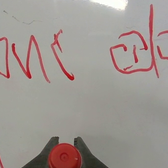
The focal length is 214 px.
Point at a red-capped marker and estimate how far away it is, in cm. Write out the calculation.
Location: (65, 160)
Endpoints: (47, 160), (82, 160)
Size in the image = 82 − 47 = 35 px
Physical size ≈ 1.5 cm
Distance from the camera = focal length × physical size ÷ size in the image = 214 × 1.5 ÷ 35 = 9.2 cm
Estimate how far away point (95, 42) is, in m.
0.176
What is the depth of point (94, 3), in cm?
16.8
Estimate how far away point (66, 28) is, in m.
0.176
